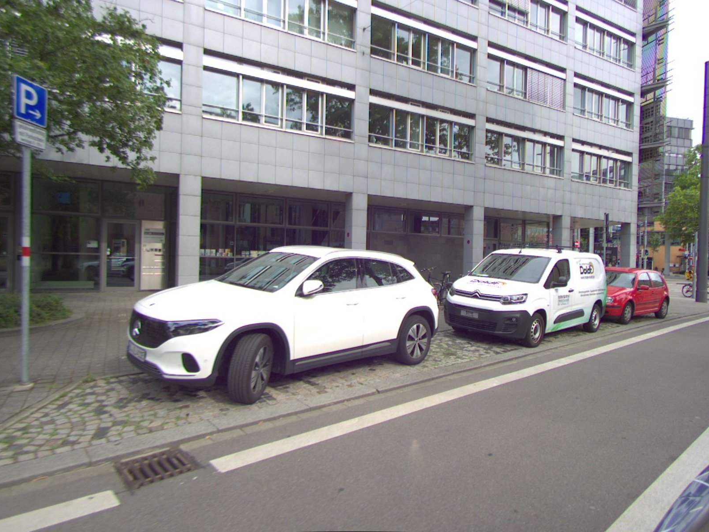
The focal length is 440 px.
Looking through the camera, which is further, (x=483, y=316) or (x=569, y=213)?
(x=569, y=213)

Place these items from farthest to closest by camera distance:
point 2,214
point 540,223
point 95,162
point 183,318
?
1. point 540,223
2. point 2,214
3. point 95,162
4. point 183,318

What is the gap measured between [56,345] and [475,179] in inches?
647

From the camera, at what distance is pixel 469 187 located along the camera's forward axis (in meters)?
18.9

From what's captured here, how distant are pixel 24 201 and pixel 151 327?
12542mm

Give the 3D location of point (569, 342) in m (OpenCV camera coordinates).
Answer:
(4.22, 1.43, 8.64)

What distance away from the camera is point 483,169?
19.2 m

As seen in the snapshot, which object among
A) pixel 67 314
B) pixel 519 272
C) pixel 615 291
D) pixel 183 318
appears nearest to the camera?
pixel 183 318

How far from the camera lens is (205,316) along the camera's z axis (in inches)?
172

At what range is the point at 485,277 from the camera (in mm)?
8690

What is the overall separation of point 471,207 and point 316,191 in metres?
7.09

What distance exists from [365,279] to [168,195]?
14.5 m

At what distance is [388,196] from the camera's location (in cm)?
1739

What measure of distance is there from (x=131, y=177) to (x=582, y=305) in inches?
407

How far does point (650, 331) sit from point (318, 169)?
1079 cm

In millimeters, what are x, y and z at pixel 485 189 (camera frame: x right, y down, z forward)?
(5792, -3218, 19327)

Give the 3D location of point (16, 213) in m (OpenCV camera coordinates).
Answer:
(-10.40, -1.55, 13.50)

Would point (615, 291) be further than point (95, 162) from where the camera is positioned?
No

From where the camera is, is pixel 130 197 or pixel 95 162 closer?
pixel 95 162

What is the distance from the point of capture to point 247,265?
612 centimetres

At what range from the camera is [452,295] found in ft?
28.4

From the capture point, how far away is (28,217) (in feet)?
44.9

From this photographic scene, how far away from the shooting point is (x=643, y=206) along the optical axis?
25.8 meters
